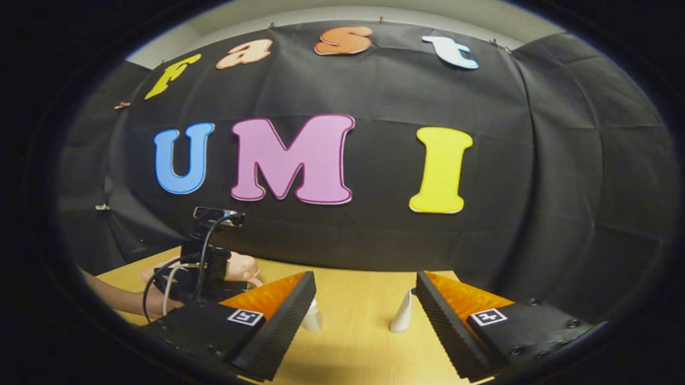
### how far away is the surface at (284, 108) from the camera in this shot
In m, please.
About 0.465 m.

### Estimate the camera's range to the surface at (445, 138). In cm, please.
Its depth is about 43.8 cm.

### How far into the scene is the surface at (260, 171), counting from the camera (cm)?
Depth: 51.2 cm.

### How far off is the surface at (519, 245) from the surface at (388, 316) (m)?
Approximately 0.527 m.

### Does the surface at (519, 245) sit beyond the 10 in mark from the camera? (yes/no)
Yes.

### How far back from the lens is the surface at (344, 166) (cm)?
48.6 cm, roughly.

